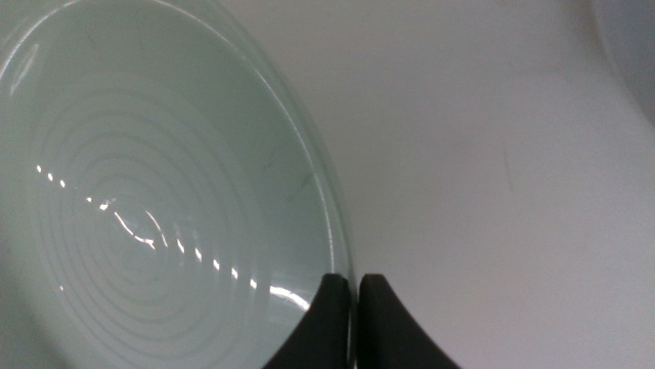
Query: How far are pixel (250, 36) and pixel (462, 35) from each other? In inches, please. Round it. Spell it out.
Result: Four inches.
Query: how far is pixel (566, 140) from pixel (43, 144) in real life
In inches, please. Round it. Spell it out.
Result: Eight inches.
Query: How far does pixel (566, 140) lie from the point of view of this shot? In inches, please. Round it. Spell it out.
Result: Seven inches.
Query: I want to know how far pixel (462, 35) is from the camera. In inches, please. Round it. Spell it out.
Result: Seven inches.
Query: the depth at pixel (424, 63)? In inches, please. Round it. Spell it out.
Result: Seven inches.
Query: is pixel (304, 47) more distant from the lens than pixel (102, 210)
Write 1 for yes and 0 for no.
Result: 1
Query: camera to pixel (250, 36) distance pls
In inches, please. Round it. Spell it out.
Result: Eight inches.
